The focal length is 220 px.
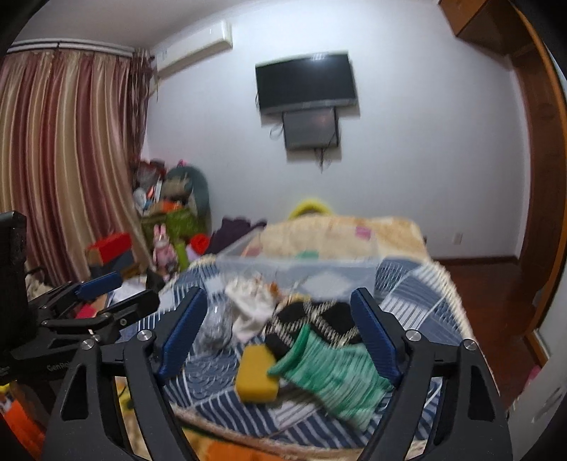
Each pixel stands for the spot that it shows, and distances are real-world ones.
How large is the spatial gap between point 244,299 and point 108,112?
2120 mm

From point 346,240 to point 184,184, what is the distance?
146.6 cm

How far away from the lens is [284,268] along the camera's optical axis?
30.4 centimetres

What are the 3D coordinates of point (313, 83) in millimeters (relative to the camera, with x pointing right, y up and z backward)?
(252, 1071, -1264)

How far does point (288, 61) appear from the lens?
1241 mm

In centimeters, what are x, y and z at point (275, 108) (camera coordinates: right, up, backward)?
(-1.1, 92.3, -140.6)

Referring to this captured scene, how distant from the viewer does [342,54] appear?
3.639ft

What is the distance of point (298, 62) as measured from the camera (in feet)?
4.023

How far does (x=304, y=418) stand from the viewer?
5.52 inches

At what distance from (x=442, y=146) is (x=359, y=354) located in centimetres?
171.1

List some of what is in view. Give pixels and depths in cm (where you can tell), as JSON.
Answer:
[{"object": "clear plastic storage box", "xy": [301, 273]}, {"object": "mustard-yellow sponge block", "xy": [256, 374], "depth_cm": 16.9}, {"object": "green-and-white striped sock", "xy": [333, 372], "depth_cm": 14.7}, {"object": "black wall-mounted television", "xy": [307, 82], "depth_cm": 127.0}, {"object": "black-and-white patterned cloth", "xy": [315, 319], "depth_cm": 22.3}]

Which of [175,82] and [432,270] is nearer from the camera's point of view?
[432,270]

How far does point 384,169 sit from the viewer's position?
4.574 feet

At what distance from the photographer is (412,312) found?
0.227 m

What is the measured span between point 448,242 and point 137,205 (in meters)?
2.658

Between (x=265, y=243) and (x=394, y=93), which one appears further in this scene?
(x=394, y=93)

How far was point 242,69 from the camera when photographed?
4.609ft

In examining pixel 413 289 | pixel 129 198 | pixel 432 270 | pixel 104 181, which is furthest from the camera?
pixel 129 198
